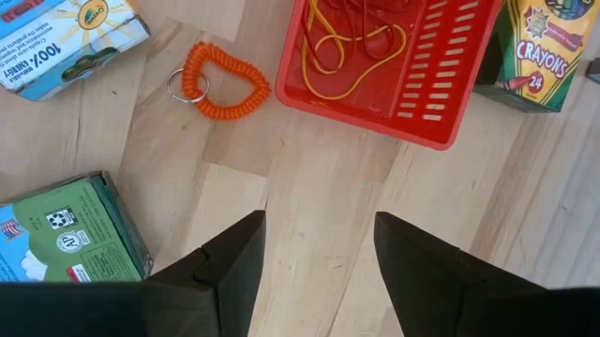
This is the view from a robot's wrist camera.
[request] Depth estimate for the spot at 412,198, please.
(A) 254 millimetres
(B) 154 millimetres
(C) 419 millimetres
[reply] A
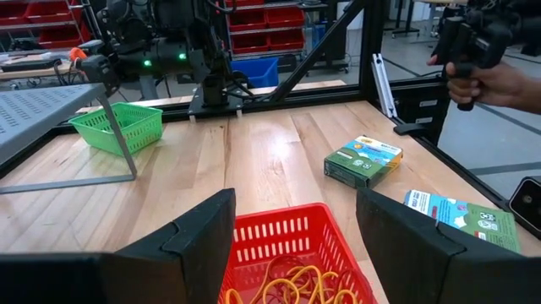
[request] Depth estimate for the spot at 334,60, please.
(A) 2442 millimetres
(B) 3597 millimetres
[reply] B
